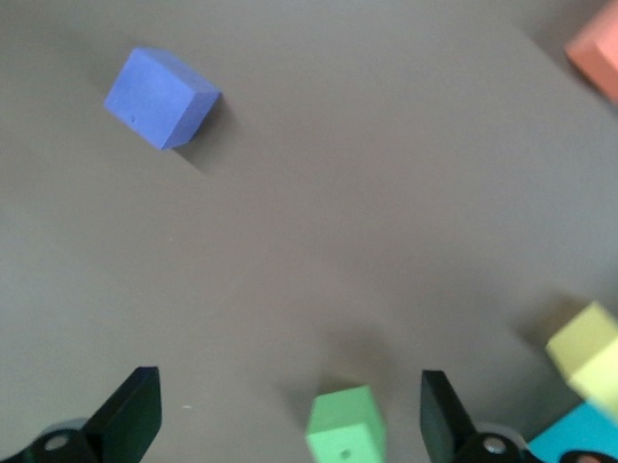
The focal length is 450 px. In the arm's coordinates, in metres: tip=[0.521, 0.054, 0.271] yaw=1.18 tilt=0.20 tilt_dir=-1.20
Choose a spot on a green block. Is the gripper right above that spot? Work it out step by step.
Green block: pixel (345, 433)
Where the gripper would land: (350, 208)
Gap right in the image ≈ 0.000 m
Gap up in the image ≈ -0.210 m
Image right, in the arm's axes = (cos(yaw), sin(yaw)) = (cos(1.18), sin(1.18)) = (0.381, 0.925)
Image up, in the arm's axes = (-sin(yaw), cos(yaw)) = (-0.925, 0.381)
Move = gap right × image right + gap up × image up = 0.000 × (0.381, 0.925) + (-0.210) × (-0.925, 0.381) = (0.194, -0.080) m
New position = tip + move = (0.521, 0.054) + (0.194, -0.080) = (0.715, -0.026) m
Distance to move = √(0.194² + (-0.080)²) = 0.210 m
Lined up (within 0.02 m)? 0.210 ≥ 0.02, so no
